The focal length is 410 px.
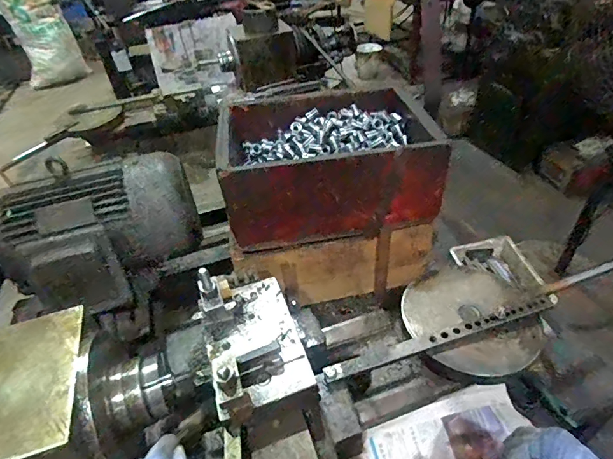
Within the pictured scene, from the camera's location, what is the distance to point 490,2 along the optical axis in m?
2.34

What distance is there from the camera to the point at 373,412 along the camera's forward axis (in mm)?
519

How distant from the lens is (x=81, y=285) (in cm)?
62.6

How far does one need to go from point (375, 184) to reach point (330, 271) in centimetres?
19.1

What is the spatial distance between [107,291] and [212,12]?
247.0cm

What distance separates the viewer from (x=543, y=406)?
0.61m

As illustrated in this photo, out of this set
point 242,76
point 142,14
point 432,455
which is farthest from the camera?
point 142,14

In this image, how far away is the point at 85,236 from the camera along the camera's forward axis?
0.59 m

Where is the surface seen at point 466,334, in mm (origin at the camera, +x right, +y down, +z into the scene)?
(216, 141, 546)

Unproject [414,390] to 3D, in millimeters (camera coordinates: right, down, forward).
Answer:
(140, 208, 525)

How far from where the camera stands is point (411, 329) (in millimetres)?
570

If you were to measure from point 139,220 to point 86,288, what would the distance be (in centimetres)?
12.8

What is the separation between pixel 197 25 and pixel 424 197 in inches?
97.06

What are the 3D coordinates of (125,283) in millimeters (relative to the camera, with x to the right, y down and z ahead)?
(-282, 85, 642)

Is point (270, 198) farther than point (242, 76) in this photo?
No

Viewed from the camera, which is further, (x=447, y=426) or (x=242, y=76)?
(x=242, y=76)

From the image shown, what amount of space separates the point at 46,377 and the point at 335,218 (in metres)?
0.43

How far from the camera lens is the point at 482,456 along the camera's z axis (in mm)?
556

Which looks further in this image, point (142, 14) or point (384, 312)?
point (142, 14)

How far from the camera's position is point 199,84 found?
1.22 meters

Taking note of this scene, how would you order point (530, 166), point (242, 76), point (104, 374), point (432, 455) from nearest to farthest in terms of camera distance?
point (104, 374) < point (432, 455) < point (242, 76) < point (530, 166)

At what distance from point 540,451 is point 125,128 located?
127.7 cm

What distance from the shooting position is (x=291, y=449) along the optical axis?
0.44 metres
